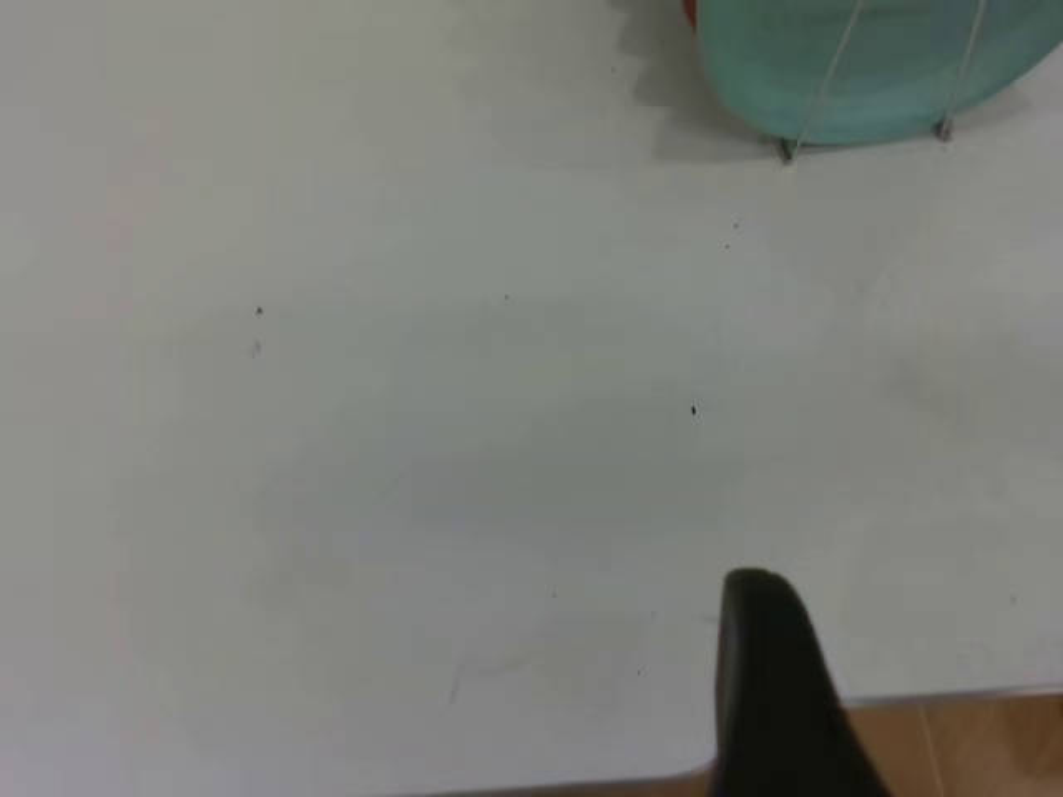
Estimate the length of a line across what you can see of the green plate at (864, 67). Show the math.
Physical span ≈ 15.3 cm
Edges: (708, 80), (1015, 80)
Span in pixels = 1015 - 708 = 307 px
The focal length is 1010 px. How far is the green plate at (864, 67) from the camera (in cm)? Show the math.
Depth = focal length * physical span / span in pixels = 1010 * 15.3 / 307 = 50.3 cm
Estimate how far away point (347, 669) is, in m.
0.42
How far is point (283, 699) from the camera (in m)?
0.42
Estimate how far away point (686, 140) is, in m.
0.54
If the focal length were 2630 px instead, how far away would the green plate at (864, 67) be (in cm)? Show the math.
Depth = focal length * physical span / span in pixels = 2630 * 15.3 / 307 = 131.1 cm
